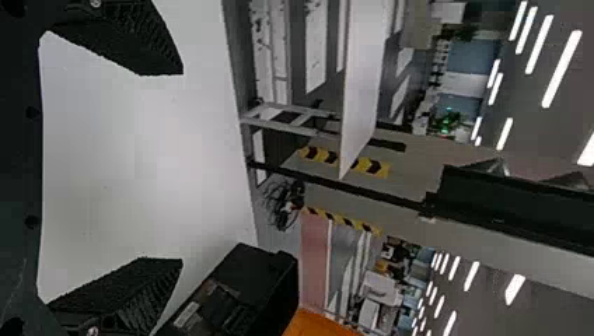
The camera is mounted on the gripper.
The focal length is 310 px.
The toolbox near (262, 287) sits 23in from the camera.
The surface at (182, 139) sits 19in from the camera.
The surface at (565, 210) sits 54in from the camera.
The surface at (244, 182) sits 26in from the camera.
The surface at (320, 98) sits 113in from the camera.
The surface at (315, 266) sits 162in from the camera.
